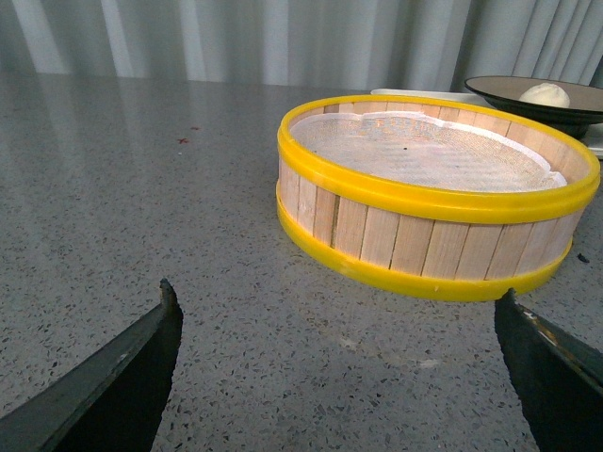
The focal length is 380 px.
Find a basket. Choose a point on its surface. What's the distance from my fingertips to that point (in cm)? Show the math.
Where the fingertips would meet: pixel (333, 310), depth ≈ 10.2 cm
Basket: pixel (415, 240), depth ≈ 20.0 cm
Forward = object depth - fingertip depth = 20.0 - 10.2 = 9.8 cm
Right of the fingertips ≈ 5.2 cm
Down from the fingertips ≈ -1.7 cm
Distance = √(forward² + right² + down²) = √(9.8² + 5.2² + (-1.7)²) = 11.2 cm
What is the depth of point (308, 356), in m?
0.18
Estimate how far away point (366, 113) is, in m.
0.36
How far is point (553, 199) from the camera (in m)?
0.19
